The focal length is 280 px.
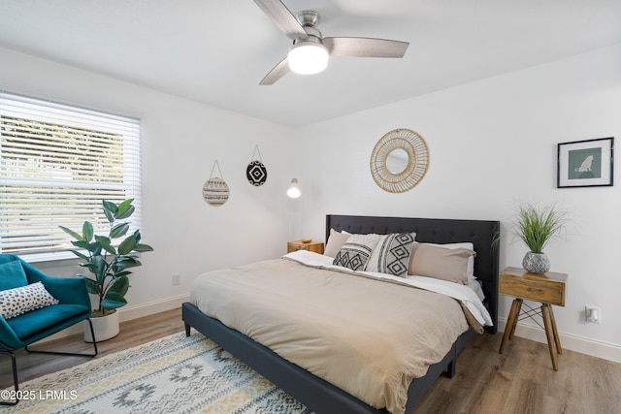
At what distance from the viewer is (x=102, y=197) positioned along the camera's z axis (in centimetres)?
293

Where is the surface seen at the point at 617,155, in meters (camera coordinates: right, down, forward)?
(2.49, -0.42, 2.27)

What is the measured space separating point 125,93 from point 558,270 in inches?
183

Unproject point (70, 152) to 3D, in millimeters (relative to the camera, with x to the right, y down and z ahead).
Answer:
(-2350, -532, 2734)

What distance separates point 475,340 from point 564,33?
265 centimetres

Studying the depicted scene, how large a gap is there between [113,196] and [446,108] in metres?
3.79

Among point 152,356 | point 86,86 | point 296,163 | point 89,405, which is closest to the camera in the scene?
point 89,405

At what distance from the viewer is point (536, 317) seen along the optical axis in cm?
264

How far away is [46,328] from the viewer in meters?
1.99

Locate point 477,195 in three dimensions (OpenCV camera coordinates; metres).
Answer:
(1.77, -0.12, 2.96)

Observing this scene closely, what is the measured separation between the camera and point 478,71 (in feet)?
8.88

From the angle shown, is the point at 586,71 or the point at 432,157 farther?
the point at 432,157

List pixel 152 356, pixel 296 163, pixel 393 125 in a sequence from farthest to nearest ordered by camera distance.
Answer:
pixel 296 163, pixel 393 125, pixel 152 356

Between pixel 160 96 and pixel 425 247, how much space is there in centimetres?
342

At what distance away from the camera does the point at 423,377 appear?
1.60m

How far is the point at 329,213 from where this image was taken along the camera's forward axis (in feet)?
14.2

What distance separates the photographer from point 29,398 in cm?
183

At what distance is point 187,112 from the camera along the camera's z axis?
3529mm

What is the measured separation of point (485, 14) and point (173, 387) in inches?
130

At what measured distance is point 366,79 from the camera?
2.88m

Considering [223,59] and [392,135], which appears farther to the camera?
[392,135]

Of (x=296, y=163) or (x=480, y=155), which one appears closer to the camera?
(x=480, y=155)

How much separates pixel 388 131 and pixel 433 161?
2.37 feet
